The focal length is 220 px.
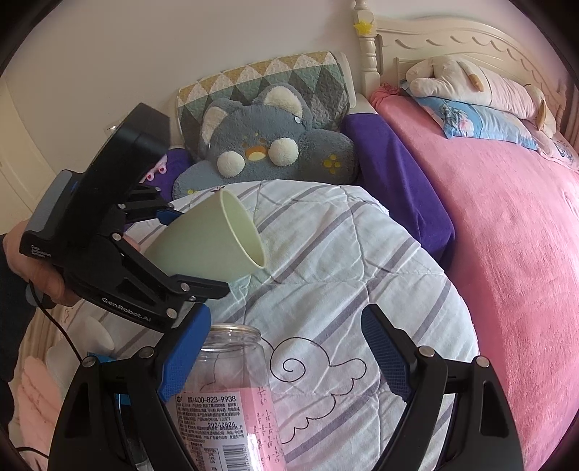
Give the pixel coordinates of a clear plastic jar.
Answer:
(232,391)

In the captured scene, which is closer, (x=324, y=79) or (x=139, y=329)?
(x=139, y=329)

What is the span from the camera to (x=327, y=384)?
0.482 feet

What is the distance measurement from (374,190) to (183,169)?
67.6 centimetres

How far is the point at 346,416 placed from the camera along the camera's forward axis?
0.13 m

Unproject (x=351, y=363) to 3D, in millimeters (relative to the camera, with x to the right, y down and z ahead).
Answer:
(51, 89, 152)

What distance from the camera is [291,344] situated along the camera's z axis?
17.0 cm

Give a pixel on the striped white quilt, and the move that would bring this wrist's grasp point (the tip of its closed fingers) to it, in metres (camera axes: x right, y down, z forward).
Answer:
(326, 261), offset (0.037, -0.025, 0.077)

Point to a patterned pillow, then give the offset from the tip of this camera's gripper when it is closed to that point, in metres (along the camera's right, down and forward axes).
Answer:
(261, 80), offset (-0.092, -0.658, 0.523)

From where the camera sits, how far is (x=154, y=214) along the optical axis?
18.5 centimetres

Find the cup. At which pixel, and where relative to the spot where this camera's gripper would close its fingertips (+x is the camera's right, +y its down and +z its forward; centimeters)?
(214,239), offset (-5.4, -4.3, 3.0)

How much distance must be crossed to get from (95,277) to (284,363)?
14.8 centimetres

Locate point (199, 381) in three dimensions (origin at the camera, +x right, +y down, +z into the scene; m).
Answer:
(-0.077, 0.119, 0.164)

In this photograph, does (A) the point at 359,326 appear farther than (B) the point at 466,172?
No

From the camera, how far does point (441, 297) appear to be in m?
0.16

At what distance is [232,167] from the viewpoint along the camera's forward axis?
2.247 ft

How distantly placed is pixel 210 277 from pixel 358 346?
0.425ft

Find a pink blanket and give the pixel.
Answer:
(507,217)

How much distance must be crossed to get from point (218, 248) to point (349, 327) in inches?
4.72

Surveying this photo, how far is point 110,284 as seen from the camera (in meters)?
0.10

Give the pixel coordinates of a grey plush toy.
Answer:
(268, 145)

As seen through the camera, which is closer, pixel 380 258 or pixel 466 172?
pixel 380 258

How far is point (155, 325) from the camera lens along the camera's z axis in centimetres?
11.5
